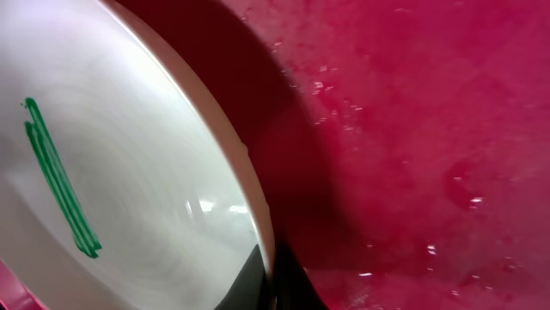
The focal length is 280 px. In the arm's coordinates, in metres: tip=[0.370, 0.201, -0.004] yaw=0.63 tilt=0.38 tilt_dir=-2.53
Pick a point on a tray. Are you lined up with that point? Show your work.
Tray: pixel (412, 129)
Going straight down, the gripper lands at: (275, 250)
Offset right in the picture ≈ 0.035 m
Offset up in the picture ≈ 0.049 m
Picture right, in the arm's axes = (cos(yaw), sin(yaw)) = (cos(0.63), sin(0.63)) = (0.808, 0.589)
Picture up, in the arm's axes = (-sin(yaw), cos(yaw)) = (-0.589, 0.808)
Move = offset right × picture right + offset up × picture up = 0.035 × (0.808, 0.589) + 0.049 × (-0.589, 0.808) = (-0.001, 0.060) m
Target = tip + move = (0.370, 0.201) + (-0.001, 0.060) = (0.369, 0.261) m
Length of the move = √((-0.001)² + 0.060²) = 0.060 m
Lined up (within 0.02 m)? 0.060 ≥ 0.02, so no
